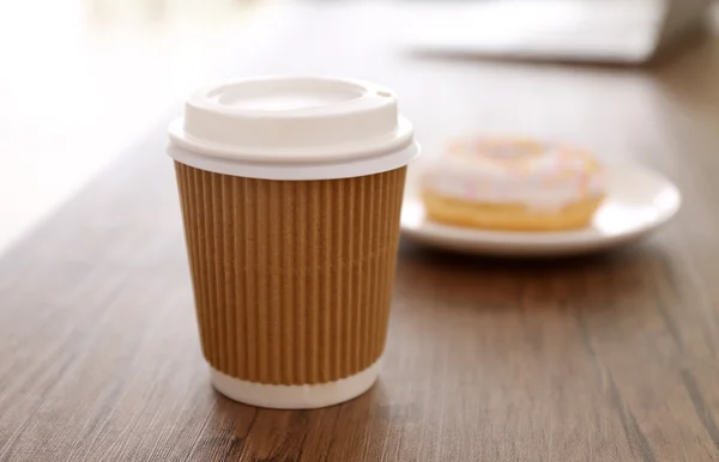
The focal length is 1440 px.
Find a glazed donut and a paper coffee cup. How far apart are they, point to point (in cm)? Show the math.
Glazed donut: at (513, 184), depth ≈ 66.3 cm
Paper coffee cup: at (292, 233), depth ≈ 49.2 cm
Difference across the image ≈ 9.6 cm
Depth difference = 66.3 − 49.2 = 17.1 cm
Straight-line distance = √(difference across the image² + depth difference²) = √(9.6² + 17.1²) = 19.6 cm
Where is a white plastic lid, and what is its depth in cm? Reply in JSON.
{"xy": [292, 129], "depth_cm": 47.8}
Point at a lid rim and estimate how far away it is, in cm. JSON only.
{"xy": [290, 153], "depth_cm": 47.7}
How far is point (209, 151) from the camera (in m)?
0.480
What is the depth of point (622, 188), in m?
0.728
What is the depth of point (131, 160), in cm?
79.9
